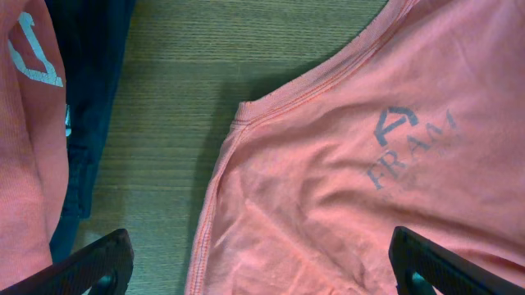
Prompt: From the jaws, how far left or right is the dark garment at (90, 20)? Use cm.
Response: Left 11 cm.

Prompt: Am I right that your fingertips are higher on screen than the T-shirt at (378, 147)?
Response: No.

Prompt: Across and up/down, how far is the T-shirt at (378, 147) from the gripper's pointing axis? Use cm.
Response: Right 10 cm / down 3 cm.

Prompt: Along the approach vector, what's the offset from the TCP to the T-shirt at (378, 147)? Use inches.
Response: 5 in.

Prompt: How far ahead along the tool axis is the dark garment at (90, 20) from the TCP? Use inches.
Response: 5 in.

